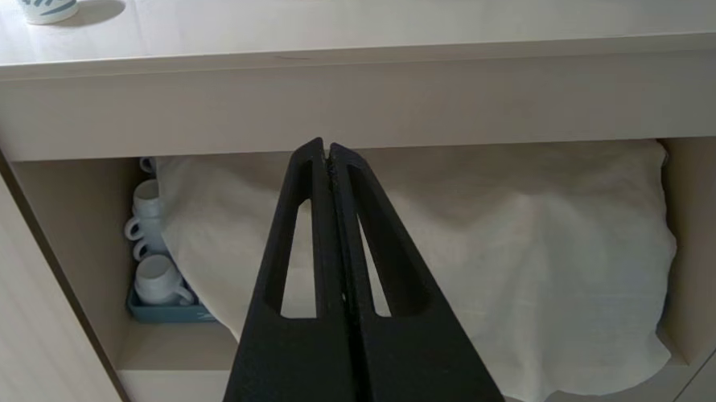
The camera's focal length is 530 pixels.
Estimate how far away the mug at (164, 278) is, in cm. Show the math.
True size ≈ 7.5 cm
Opposite edges: (164, 256), (164, 305)
Size in pixels = 305 - 256 = 49 px
Distance = focal length * true size / size in pixels = 530 * 7.5 / 49 = 81.1 cm
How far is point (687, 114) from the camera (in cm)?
46.8
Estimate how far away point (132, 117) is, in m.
0.49
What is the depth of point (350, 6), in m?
0.50
